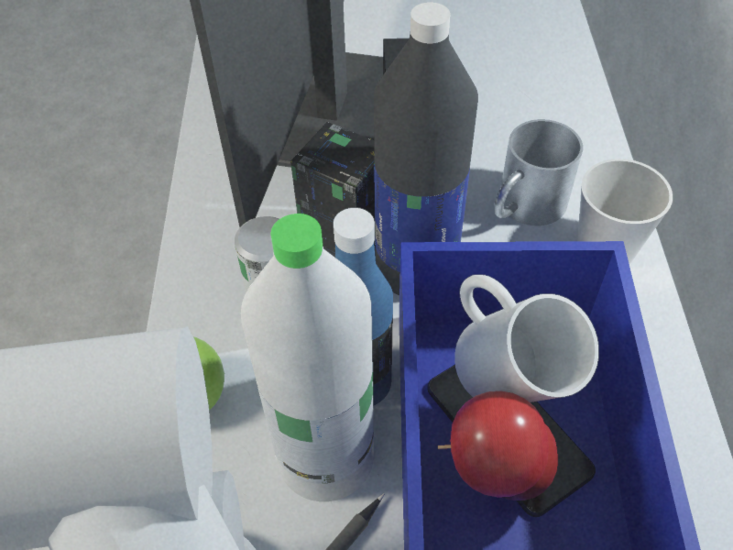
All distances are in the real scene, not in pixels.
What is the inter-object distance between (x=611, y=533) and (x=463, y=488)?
0.423ft

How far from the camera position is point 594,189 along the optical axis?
82.7 cm

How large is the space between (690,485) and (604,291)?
0.186 meters

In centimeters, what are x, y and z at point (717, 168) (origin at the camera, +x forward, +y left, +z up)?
(107.1, -48.0, 14.6)

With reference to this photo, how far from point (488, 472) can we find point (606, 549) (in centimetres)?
17.3

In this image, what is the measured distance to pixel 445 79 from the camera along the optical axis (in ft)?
2.033

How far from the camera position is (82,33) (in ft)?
8.217

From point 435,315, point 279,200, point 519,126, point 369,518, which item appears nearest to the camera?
point 369,518

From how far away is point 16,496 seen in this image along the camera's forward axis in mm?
372

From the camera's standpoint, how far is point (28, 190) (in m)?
2.087

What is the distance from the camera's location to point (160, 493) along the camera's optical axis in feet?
1.244

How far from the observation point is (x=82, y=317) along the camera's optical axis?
1.834 m

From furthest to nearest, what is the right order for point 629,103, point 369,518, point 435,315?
point 629,103
point 435,315
point 369,518

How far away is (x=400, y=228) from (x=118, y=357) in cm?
38.6

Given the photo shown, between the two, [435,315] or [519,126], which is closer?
[435,315]

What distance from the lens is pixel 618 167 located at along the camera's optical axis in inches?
32.08

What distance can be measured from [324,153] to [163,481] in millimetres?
444

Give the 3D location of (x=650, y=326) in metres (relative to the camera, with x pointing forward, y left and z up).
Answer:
(0.793, -0.287, -0.052)

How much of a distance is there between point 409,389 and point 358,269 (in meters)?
0.104

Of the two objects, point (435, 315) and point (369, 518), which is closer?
point (369, 518)

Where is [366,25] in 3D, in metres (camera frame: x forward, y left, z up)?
(1.109, -0.001, 0.353)

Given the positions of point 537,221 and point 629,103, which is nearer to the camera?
point 537,221

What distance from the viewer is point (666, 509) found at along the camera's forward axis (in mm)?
575
